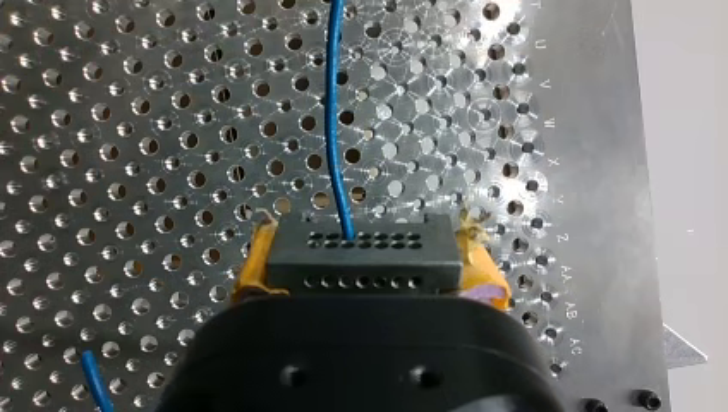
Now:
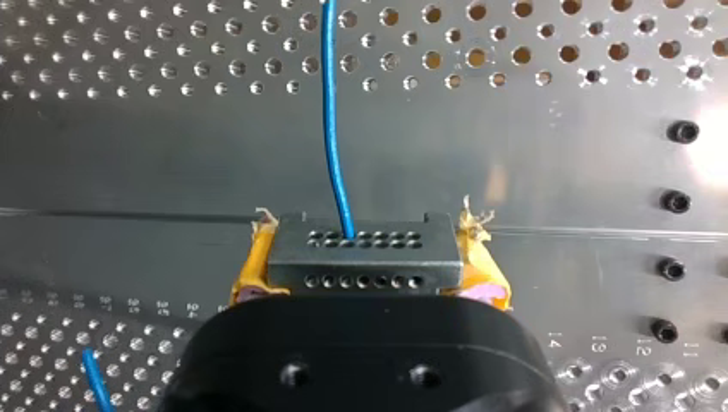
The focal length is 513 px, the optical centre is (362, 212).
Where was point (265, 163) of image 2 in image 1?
out of view
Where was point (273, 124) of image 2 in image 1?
out of view
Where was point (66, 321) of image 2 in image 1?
out of view
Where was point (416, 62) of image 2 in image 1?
out of view
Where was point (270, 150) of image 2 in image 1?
out of view
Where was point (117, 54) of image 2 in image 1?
out of view
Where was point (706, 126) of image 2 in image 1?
out of view
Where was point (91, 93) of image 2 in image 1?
out of view
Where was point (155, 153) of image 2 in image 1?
out of view
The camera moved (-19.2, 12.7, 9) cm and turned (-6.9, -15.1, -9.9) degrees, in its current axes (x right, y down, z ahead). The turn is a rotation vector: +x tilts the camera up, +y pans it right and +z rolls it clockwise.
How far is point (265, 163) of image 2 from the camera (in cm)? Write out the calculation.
In image 1: out of view, so can't triangulate
Depth by eye: about 27.3 cm
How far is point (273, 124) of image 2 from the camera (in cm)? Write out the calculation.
In image 1: out of view, so can't triangulate
Depth by eye: about 26.7 cm
